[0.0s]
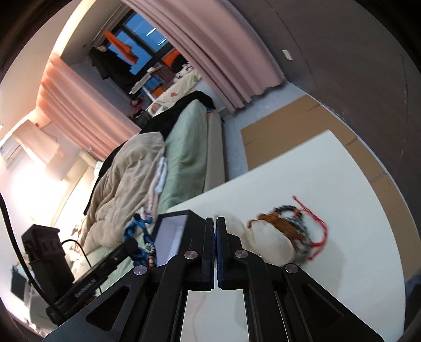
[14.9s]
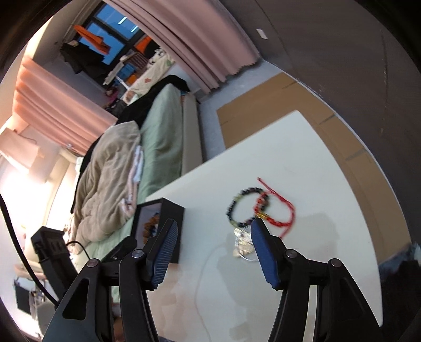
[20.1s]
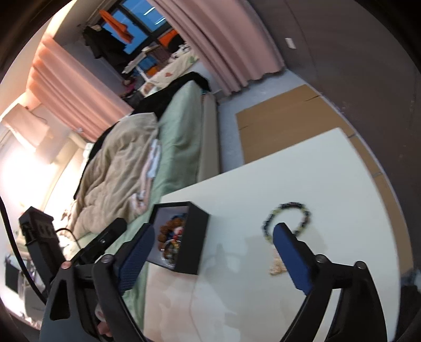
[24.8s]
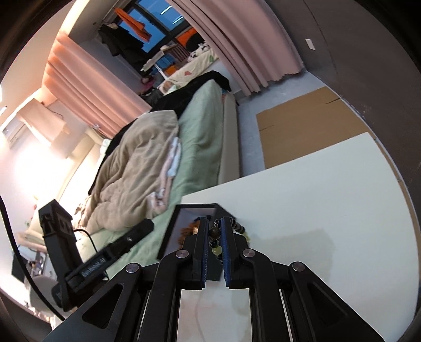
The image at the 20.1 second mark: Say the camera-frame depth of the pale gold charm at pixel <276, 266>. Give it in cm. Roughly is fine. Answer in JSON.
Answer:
{"answer_cm": 18}
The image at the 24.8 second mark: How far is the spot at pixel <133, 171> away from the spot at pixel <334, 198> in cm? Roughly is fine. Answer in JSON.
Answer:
{"answer_cm": 64}
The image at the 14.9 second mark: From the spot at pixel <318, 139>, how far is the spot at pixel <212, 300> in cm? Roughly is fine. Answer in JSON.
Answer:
{"answer_cm": 29}
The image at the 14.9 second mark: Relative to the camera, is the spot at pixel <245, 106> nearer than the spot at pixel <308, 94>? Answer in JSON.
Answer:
{"answer": false}
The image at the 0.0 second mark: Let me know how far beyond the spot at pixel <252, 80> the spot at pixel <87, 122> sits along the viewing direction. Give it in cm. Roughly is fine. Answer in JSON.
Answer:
{"answer_cm": 26}
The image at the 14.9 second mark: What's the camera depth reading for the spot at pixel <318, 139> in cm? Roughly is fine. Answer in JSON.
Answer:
{"answer_cm": 20}
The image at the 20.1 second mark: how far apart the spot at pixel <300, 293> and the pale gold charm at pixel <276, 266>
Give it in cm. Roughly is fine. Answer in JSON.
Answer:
{"answer_cm": 5}
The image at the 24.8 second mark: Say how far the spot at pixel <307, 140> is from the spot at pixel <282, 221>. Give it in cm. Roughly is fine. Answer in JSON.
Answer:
{"answer_cm": 76}
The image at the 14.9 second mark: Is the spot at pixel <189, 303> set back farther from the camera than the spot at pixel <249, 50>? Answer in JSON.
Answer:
{"answer": false}
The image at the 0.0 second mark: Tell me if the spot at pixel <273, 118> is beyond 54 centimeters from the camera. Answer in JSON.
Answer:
{"answer": true}
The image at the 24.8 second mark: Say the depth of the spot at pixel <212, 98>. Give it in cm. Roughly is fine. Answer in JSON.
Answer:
{"answer_cm": 89}
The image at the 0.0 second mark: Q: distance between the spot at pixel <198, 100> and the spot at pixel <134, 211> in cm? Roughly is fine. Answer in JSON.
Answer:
{"answer_cm": 104}
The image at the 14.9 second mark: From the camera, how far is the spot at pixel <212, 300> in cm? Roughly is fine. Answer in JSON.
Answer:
{"answer_cm": 20}
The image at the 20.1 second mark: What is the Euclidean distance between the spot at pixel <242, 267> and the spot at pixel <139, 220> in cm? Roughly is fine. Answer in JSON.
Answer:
{"answer_cm": 34}
